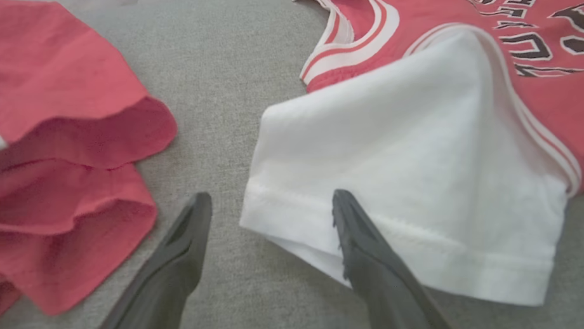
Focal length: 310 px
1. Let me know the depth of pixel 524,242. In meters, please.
About 0.112 m from the camera.
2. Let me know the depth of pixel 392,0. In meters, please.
About 0.234 m from the camera.
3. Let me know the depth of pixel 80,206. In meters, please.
About 0.116 m from the camera.
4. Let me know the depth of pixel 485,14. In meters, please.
About 0.247 m from the camera.
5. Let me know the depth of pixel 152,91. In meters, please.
About 0.189 m from the camera.
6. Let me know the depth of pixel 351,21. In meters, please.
About 0.239 m from the camera.
